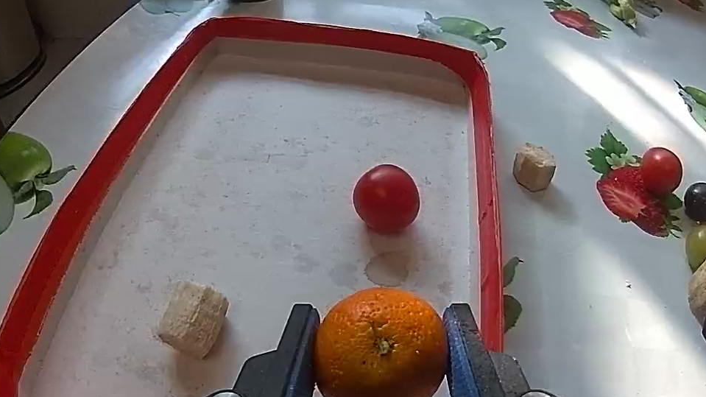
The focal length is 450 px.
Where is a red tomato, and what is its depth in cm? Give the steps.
Position in the image: (386, 197)
Edge pixels: (366, 171), (407, 227)
Size in the image = √((407 − 366)² + (227 − 171)²) = 69 px
True size ≈ 3.4 cm
Depth = focal length × true size / size in the image = 450 × 3.4 / 69 = 22.2 cm
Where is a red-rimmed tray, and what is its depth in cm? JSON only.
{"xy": [485, 159], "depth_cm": 24.3}
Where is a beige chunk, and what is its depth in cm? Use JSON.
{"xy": [194, 319], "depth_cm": 16.4}
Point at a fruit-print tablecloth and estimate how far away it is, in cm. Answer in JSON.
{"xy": [587, 343], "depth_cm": 20.1}
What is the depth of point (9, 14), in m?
1.266
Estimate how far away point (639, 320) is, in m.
0.211
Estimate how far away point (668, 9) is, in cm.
54.1
